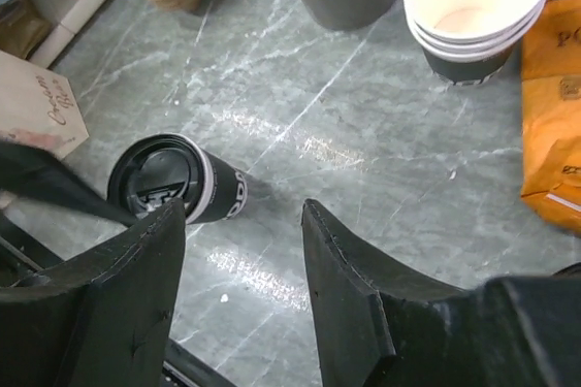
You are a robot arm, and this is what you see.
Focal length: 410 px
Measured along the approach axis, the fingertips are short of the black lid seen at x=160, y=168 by 15 centimeters.
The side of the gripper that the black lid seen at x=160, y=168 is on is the left.
